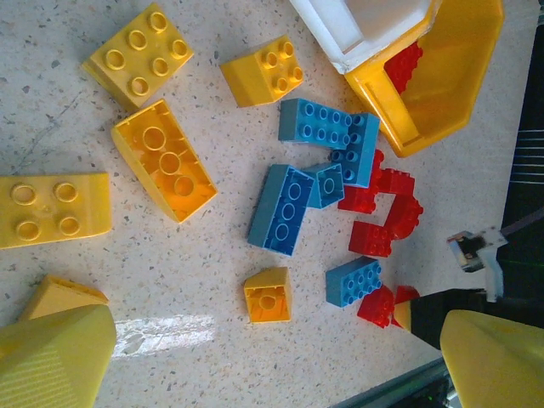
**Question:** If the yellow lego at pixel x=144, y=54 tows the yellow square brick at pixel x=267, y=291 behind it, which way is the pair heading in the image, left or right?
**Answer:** left

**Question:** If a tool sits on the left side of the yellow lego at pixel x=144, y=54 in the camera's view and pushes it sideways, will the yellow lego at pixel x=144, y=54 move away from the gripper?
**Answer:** no

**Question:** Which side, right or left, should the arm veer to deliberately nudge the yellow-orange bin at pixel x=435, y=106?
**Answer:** right

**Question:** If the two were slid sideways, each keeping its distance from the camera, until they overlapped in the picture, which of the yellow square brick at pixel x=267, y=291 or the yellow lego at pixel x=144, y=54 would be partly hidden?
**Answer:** the yellow square brick

